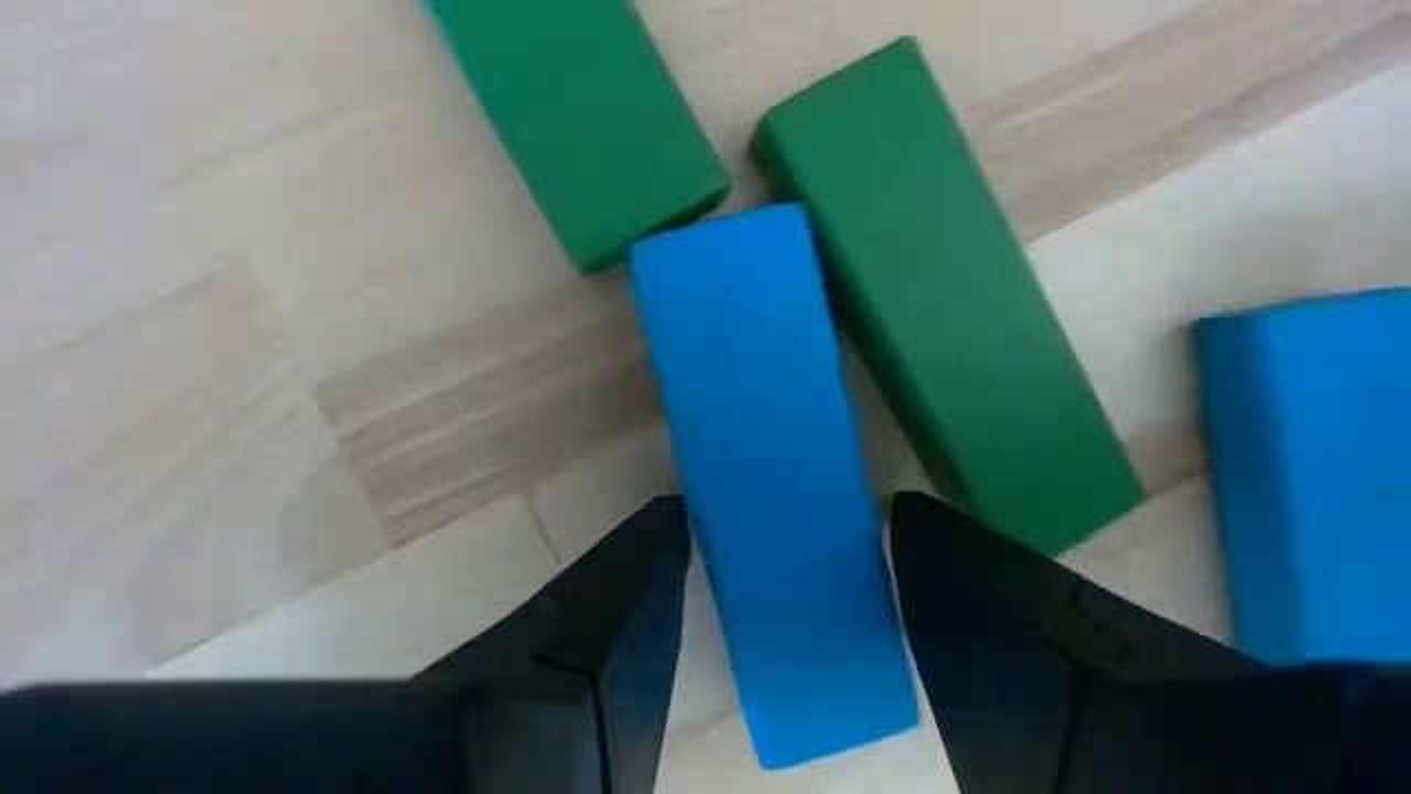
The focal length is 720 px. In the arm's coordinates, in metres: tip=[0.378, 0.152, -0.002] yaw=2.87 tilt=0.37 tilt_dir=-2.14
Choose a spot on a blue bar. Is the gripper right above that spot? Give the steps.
Blue bar: pixel (770, 486)
Where the gripper would land: (776, 522)
Offset right in the picture ≈ -0.004 m
Offset up in the picture ≈ 0.008 m
Picture right, in the arm's axes = (cos(yaw), sin(yaw)) = (cos(2.87), sin(2.87)) = (-0.963, 0.268)
Picture up, in the arm's axes = (-sin(yaw), cos(yaw)) = (-0.268, -0.963)
Move = offset right * picture right + offset up * picture up = -0.004 * (-0.963, 0.268) + 0.008 * (-0.268, -0.963) = (0.002, -0.009) m
Target = tip + move = (0.378, 0.152) + (0.002, -0.009) = (0.380, 0.143) m
Length of the move = sqrt(0.002^2 + (-0.009)^2) = 0.009 m
Lined up (within 0.02 m)? 0.009 < 0.02, so yes
